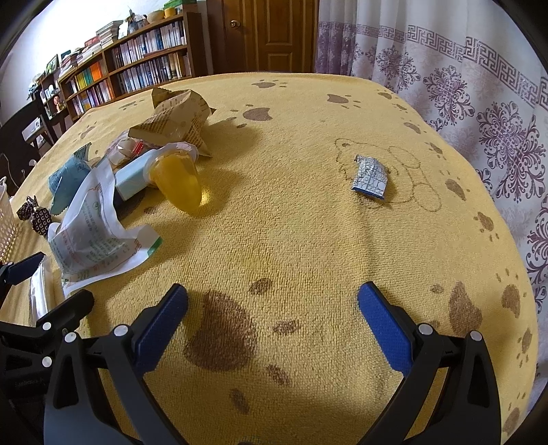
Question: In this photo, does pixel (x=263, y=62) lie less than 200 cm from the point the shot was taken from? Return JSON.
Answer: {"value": true}

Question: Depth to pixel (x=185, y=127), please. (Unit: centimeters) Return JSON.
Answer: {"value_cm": 15.8}

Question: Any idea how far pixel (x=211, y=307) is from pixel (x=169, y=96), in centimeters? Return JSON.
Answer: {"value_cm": 20.5}

